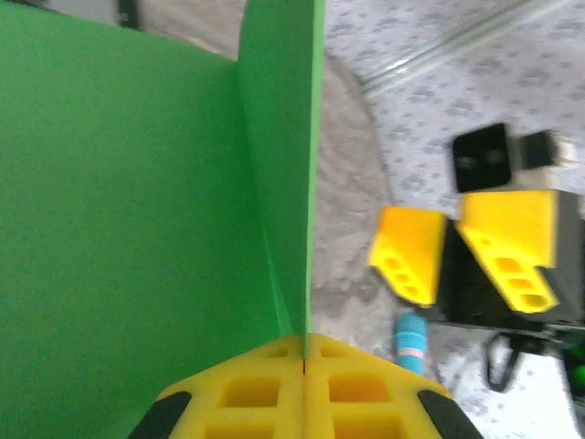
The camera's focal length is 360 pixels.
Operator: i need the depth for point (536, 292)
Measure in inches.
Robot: 6.0
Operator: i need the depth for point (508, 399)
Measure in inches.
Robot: 25.4
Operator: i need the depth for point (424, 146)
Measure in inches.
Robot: 29.3
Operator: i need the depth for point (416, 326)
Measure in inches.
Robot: 21.1
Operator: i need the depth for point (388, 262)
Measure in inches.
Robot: 7.7
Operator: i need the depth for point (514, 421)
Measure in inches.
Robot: 25.2
